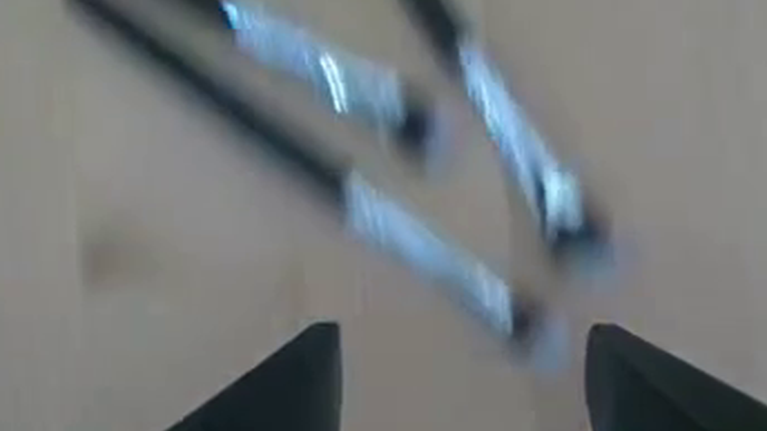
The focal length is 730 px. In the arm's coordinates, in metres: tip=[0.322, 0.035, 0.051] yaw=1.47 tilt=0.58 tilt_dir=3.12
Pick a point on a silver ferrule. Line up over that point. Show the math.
Silver ferrule: at (355, 83)
Spot straight below the gripper: (454, 390)
Error right in the image ≈ -0.022 m
Error up in the image ≈ 0.067 m
Image right, in the arm's axes = (cos(yaw), sin(yaw)) = (cos(1.47), sin(1.47)) = (0.101, 0.995)
Image up, in the arm's axes = (-sin(yaw), cos(yaw)) = (-0.995, 0.101)
Move = error right × image right + error up × image up = -0.022 × (0.101, 0.995) + 0.067 × (-0.995, 0.101) = (-0.069, -0.015) m
Goal = tip + move = (0.322, 0.035) + (-0.069, -0.015) = (0.253, 0.020) m
Distance to move = √((-0.069)² + (-0.015)²) = 0.071 m
Lined up before the move (within 0.02 m)? 0.071 ≥ 0.02, so no
